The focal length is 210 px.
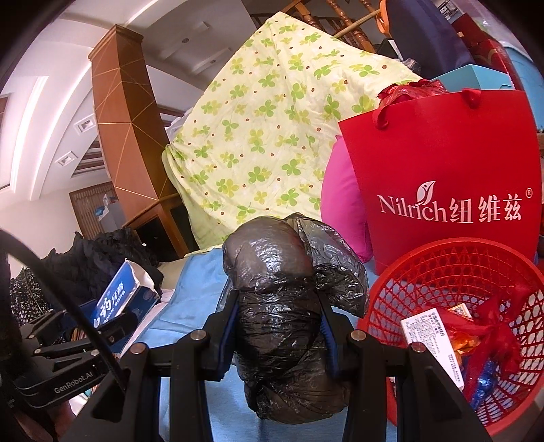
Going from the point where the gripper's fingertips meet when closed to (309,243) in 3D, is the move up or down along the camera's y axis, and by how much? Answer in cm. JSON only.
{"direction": "up", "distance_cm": 3.3}

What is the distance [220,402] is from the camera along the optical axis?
0.256m

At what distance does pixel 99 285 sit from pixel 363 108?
1260 millimetres

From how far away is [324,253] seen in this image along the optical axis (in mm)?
115

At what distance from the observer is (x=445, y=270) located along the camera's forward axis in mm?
206

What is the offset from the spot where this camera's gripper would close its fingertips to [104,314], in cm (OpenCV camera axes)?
(-16.0, 3.5, 0.6)

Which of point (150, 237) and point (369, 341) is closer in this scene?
point (369, 341)

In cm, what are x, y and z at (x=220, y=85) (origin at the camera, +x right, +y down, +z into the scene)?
(-33.7, -95.5, 100.6)

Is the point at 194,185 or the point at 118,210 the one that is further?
the point at 118,210

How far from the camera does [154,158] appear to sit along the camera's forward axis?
112.2 centimetres

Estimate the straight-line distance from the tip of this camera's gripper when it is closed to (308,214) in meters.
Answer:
0.892

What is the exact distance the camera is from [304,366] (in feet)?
0.264

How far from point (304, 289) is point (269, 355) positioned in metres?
0.036

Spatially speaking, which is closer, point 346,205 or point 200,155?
point 346,205

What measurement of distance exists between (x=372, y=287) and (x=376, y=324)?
1.62 inches

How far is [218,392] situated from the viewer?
0.916ft

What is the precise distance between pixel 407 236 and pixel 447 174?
0.135 metres

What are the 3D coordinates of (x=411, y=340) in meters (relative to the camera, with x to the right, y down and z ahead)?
(0.137, 0.102, 0.155)

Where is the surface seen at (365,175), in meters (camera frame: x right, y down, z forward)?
(0.153, -0.106, 0.314)

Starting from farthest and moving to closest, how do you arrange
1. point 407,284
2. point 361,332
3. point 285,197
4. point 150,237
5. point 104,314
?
point 150,237, point 285,197, point 407,284, point 104,314, point 361,332

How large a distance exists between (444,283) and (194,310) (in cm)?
66.8

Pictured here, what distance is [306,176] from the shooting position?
3.422 feet

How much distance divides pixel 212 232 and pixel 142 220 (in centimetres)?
49.1

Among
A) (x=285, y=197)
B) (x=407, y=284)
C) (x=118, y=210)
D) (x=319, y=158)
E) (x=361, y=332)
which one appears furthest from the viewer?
(x=118, y=210)

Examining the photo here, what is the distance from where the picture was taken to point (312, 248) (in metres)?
0.117

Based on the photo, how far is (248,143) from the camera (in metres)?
1.080

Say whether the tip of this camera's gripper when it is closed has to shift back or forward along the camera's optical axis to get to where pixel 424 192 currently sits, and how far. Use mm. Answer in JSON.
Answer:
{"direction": "forward", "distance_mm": 95}
